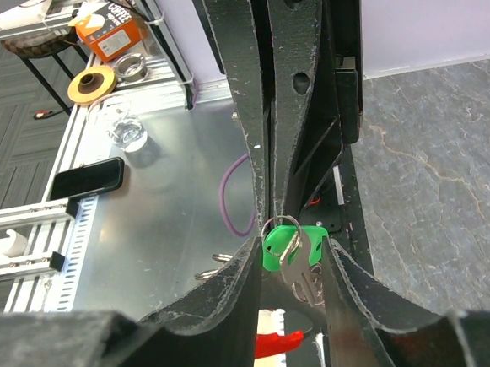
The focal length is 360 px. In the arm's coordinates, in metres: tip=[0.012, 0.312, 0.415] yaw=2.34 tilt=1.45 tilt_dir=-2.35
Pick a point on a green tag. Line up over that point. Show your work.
Green tag: at (278, 238)
Going straight down, the gripper lands at: (301, 272)
Error right in the image: about -0.008 m
Error up in the image: about 0.010 m
Image right, in the arm's axes = (cos(yaw), sin(yaw)) = (cos(2.34), sin(2.34)) = (-0.696, 0.718)
Image up, in the arm's axes = (-sin(yaw), cos(yaw)) = (-0.718, -0.696)
Move = error right * image right + error up * image up = -0.008 * (-0.696, 0.718) + 0.010 * (-0.718, -0.696) = (-0.002, -0.013) m
Target = tip + move = (0.012, 0.312) + (-0.002, -0.013) = (0.010, 0.299) m
Distance to move = sqrt((-0.002)^2 + (-0.013)^2) = 0.013 m
Lined up before moving (within 0.02 m)? 0.013 < 0.02, so yes
